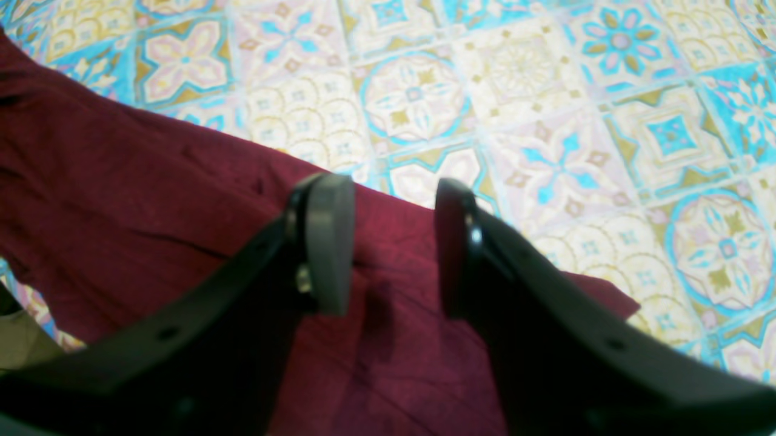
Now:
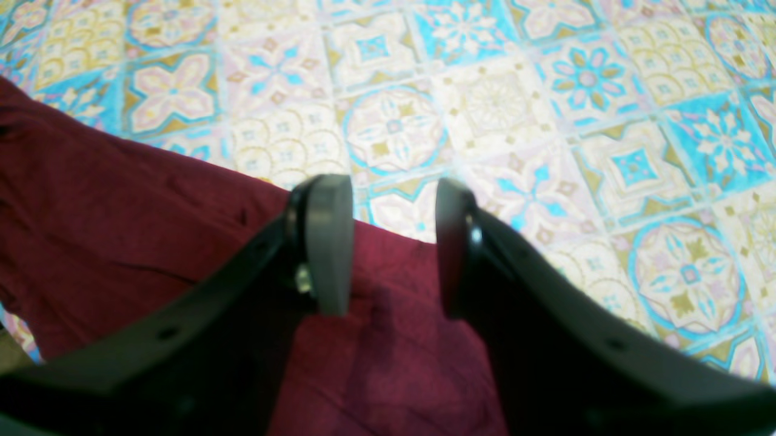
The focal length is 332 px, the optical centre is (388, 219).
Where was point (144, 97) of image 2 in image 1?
[156, 66]
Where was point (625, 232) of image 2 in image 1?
[662, 205]
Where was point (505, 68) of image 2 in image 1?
[531, 31]
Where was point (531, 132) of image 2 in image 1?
[559, 99]
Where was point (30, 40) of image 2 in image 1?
[41, 13]
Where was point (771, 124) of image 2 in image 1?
out of view
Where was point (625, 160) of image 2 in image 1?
[662, 128]
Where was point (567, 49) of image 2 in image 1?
[598, 10]
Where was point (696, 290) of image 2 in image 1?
[733, 265]
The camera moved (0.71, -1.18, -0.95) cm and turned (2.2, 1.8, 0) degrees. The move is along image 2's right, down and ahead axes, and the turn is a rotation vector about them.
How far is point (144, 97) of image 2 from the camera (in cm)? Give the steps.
In image 1: (156, 66)
Lens distortion: small
Corrected for the turn = (156, 66) rotated by (-2.2, -1.8, 0) degrees = (144, 78)
Parallax in y = 78 - 97 = -19 px
Pixels from centre = 78 - 219 = -141 px
Depth = (focal length × move down - pixels from centre × move ahead) / parallax = (332 × (-1.18) - (-141) × (-0.95)) / (-19) = (-391.76 - 133.95) / (-19) = -525.71 / (-19) = 27.7 cm
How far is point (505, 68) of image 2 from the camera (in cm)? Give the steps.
In image 1: (531, 31)
Lens distortion: small
Corrected for the turn = (531, 31) rotated by (-2.2, -1.8, 0) degrees = (516, 50)
Parallax in y = 50 - 68 = -18 px
Pixels from centre = 50 - 219 = -169 px
Depth = (focal length × move down - pixels from centre × move ahead) / parallax = (332 × (-1.18) - (-169) × (-0.95)) / (-18) = (-391.76 - 160.55) / (-18) = -552.31 / (-18) = 30.7 cm
